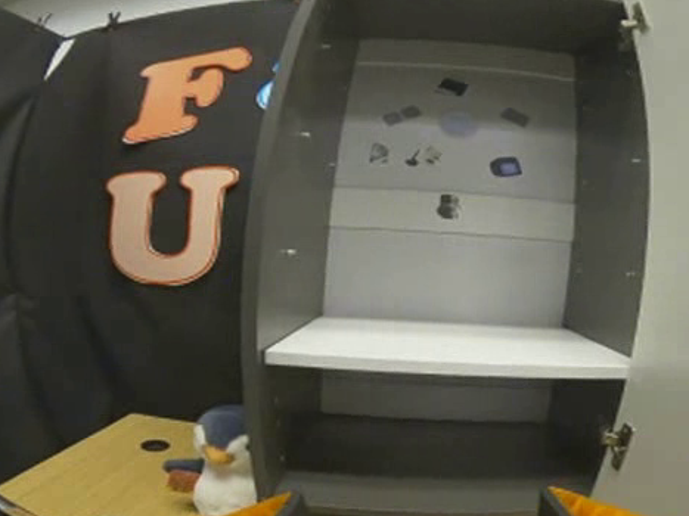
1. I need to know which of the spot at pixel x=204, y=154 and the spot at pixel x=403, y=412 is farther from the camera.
The spot at pixel x=204, y=154, I'd say.
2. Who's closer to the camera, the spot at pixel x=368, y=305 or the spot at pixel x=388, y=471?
I'd say the spot at pixel x=388, y=471.
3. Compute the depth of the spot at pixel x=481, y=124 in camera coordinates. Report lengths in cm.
It's 76.4 centimeters away.
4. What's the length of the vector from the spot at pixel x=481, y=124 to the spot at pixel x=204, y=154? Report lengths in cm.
Somewhere around 62.1 centimeters.
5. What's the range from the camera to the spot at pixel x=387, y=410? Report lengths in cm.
I'd estimate 80.6 centimeters.
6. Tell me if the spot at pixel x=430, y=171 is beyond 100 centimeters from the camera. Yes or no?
no
